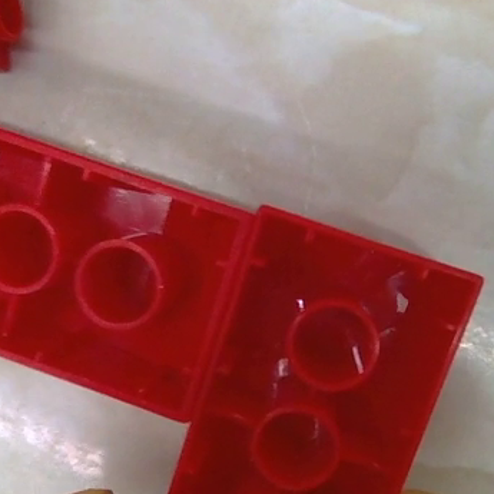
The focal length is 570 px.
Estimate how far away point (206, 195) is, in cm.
9.9
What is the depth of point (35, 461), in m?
0.110
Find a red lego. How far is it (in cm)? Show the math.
Location: (335, 348)
Endpoints: (199, 405), (407, 473)
Apparent size = sqrt((407 - 199)**2 + (473 - 405)**2) = 219 px
Actual size ~ 3.1 cm
Depth = focal length * actual size / apparent size = 570 * 3.1 / 219 = 8.1 cm
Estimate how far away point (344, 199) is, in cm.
9.7
